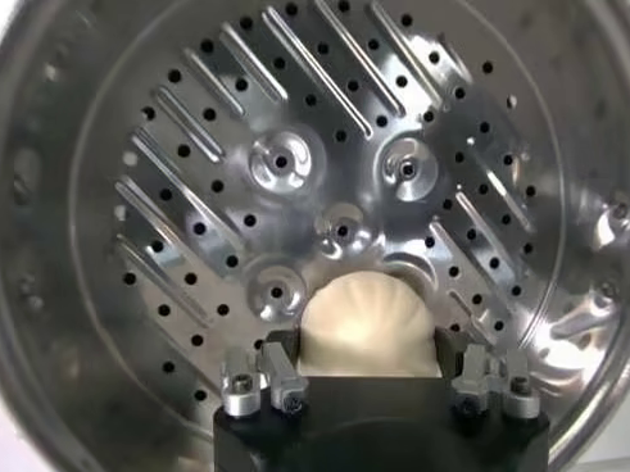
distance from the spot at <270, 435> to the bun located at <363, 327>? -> Approximately 4.0 inches.
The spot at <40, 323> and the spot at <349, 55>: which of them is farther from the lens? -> The spot at <349, 55>.
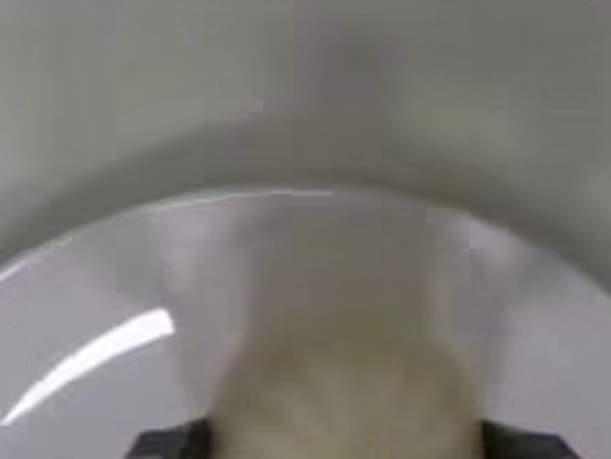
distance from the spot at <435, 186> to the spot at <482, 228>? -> Approximately 1.2 inches.
